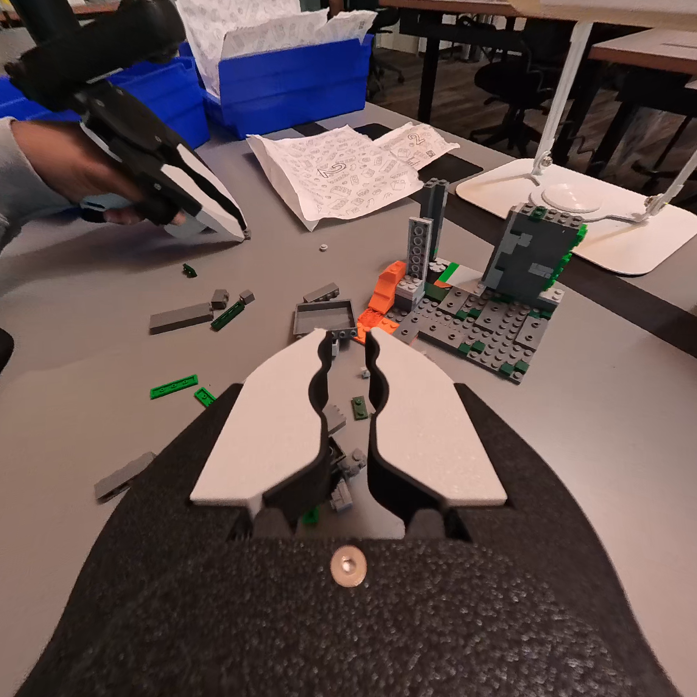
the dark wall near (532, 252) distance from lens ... 23cm
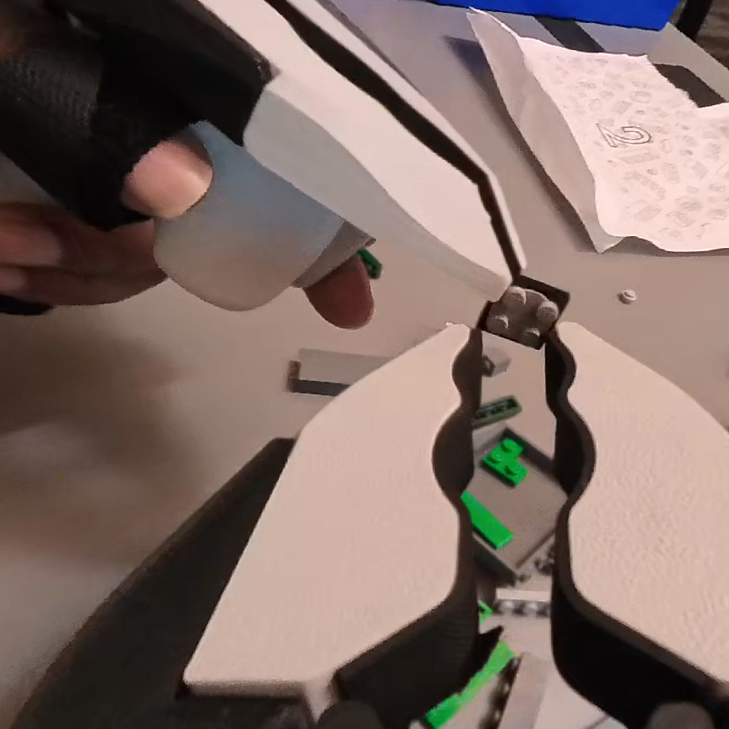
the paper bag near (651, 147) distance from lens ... 42cm
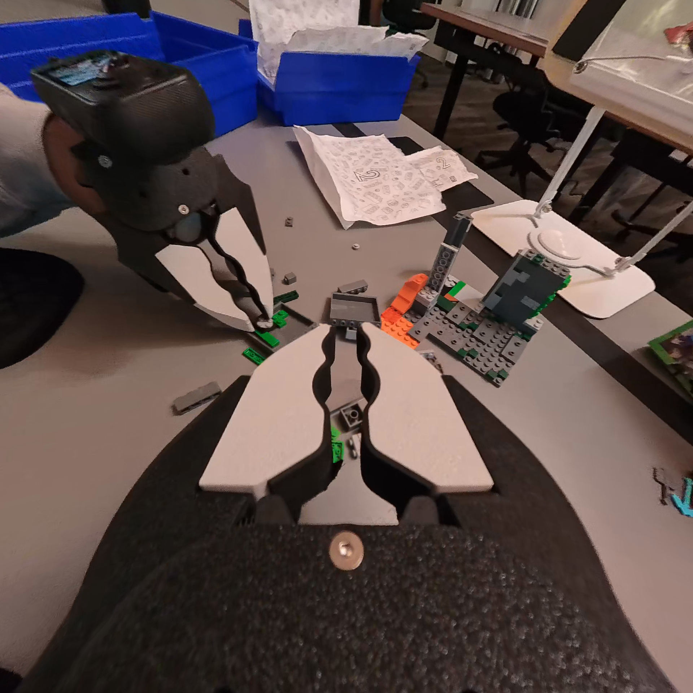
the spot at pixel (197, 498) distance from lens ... 6cm
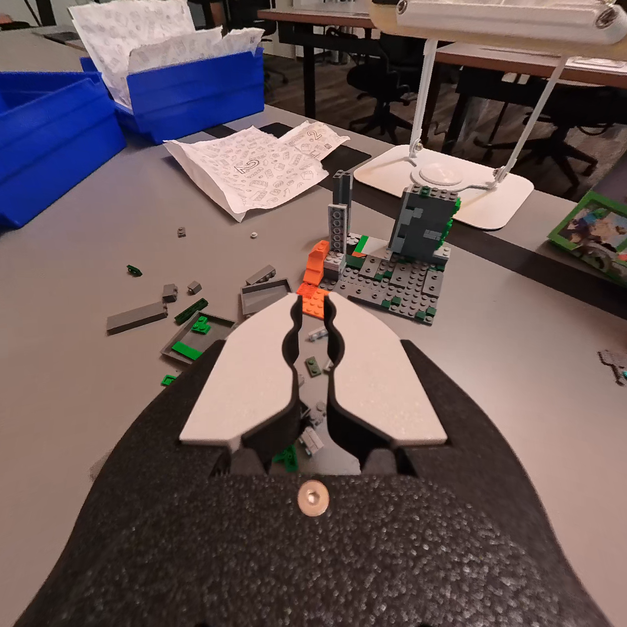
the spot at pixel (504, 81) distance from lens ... 115cm
